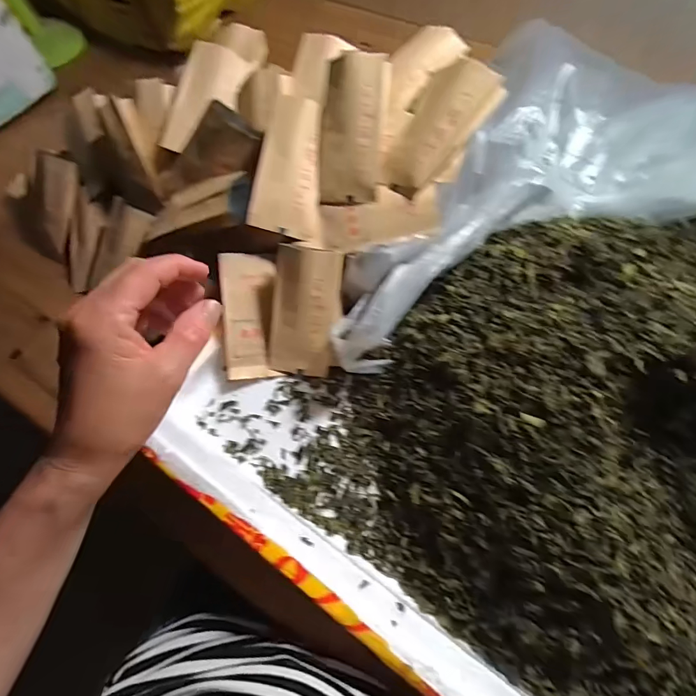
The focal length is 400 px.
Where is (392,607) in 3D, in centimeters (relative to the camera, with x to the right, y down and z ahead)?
(3.0, 17.5, 27.3)

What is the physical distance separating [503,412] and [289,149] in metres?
0.27

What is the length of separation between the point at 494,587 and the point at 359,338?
0.620 feet

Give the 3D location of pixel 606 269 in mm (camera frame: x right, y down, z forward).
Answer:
(183, -56, 286)

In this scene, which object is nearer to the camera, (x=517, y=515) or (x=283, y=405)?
(x=517, y=515)

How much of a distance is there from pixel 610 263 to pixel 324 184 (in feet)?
0.74

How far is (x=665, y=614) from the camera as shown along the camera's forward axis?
254 mm

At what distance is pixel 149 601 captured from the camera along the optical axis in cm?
44.3

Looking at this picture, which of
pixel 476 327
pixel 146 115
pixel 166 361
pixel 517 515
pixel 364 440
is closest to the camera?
pixel 166 361

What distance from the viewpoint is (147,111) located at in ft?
1.27

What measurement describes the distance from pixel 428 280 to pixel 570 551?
0.640 ft

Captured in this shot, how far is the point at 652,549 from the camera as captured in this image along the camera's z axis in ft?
0.84

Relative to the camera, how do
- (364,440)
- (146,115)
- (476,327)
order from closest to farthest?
(476,327)
(364,440)
(146,115)

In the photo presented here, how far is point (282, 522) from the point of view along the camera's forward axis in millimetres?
299

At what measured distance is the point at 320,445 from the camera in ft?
1.12

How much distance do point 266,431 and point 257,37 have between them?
418 mm

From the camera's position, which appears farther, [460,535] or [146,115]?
[146,115]

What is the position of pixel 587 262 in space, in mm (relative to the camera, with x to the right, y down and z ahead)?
(173, -62, 290)

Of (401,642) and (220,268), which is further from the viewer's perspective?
(220,268)

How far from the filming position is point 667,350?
23.7cm

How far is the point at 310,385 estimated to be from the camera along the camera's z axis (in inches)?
14.38

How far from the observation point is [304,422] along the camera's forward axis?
351 millimetres

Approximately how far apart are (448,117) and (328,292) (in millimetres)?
164
